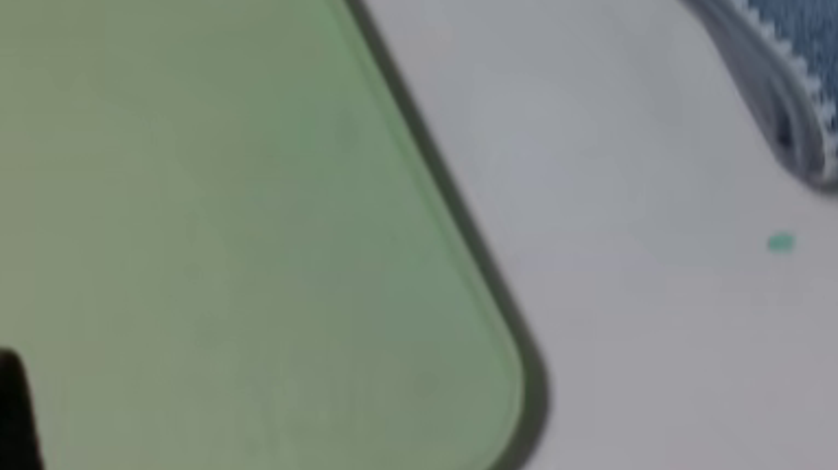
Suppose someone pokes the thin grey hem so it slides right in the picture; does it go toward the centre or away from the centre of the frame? away from the centre
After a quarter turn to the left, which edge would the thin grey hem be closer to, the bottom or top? top
